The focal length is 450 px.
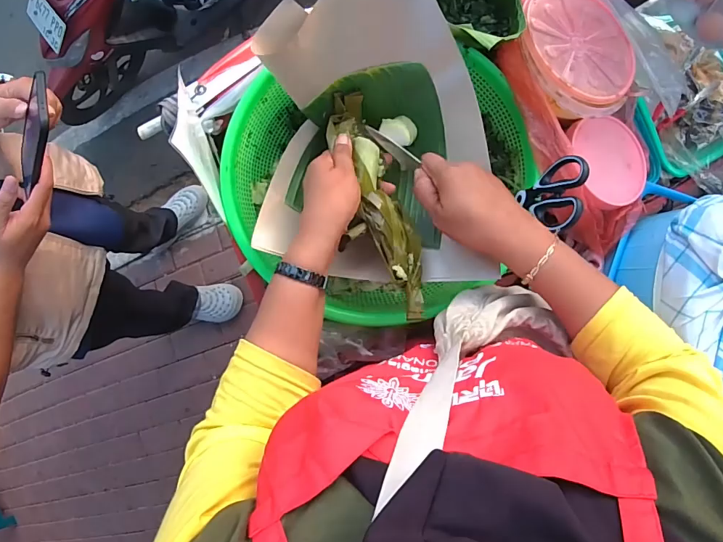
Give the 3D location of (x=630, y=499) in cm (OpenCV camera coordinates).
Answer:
(12.7, 10.9, 16.4)

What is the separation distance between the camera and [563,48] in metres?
0.458

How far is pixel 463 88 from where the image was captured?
439mm

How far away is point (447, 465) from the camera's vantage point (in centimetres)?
18.9

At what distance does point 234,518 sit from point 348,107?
42.4cm

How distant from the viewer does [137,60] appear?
1535 mm

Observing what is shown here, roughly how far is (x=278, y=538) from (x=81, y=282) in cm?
58.2

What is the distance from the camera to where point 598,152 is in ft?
1.646

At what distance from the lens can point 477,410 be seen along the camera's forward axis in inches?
10.11

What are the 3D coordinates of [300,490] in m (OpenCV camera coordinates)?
(-0.035, 0.119, 0.220)

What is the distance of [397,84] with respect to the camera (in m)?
0.467

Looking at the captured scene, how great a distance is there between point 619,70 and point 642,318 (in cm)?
33.8

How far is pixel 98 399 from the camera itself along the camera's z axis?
1457 mm

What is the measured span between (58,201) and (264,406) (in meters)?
0.507

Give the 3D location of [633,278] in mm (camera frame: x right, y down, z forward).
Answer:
(342, 6, 486)

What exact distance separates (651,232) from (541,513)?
451 mm

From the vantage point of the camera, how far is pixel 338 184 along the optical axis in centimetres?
42.1
